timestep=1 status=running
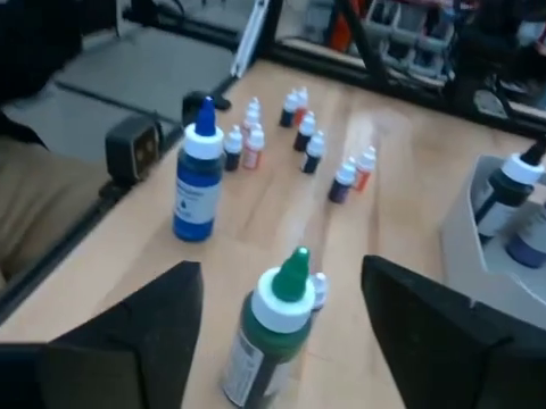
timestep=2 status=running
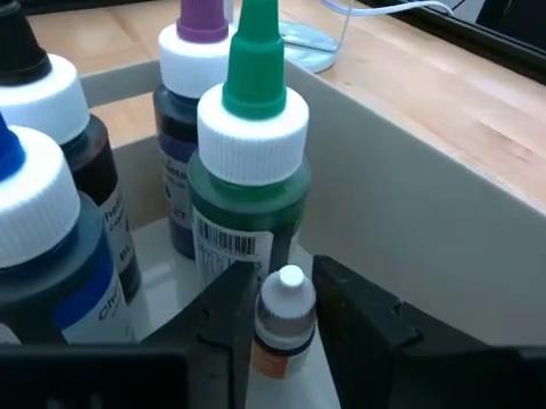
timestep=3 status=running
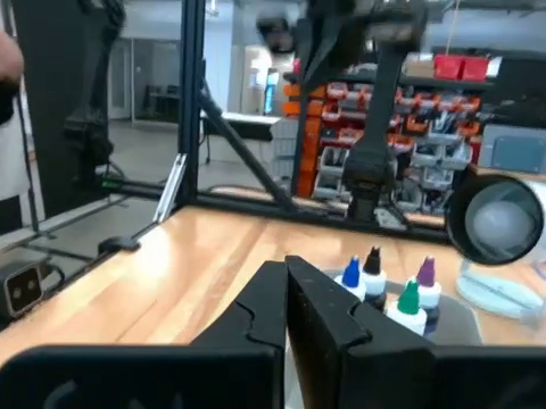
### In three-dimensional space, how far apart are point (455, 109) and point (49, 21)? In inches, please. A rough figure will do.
102 inches

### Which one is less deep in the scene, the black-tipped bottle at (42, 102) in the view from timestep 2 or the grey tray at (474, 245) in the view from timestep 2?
the black-tipped bottle

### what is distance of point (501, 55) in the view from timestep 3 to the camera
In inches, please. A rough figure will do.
155 inches

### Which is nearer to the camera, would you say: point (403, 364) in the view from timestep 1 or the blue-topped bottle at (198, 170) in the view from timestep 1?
point (403, 364) in the view from timestep 1

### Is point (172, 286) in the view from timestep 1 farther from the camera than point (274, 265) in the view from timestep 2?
no

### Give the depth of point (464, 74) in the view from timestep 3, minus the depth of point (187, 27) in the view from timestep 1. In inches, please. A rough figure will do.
55 inches

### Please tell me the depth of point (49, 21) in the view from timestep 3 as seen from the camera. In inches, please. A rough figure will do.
92 inches

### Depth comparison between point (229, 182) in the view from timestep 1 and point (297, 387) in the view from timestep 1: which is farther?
point (229, 182) in the view from timestep 1

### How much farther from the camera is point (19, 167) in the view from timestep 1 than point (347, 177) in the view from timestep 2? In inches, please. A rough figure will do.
18 inches

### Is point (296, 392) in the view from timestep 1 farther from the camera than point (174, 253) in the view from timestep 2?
yes

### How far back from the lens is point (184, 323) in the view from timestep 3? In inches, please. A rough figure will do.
16 inches

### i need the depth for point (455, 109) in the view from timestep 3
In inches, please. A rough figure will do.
83 inches

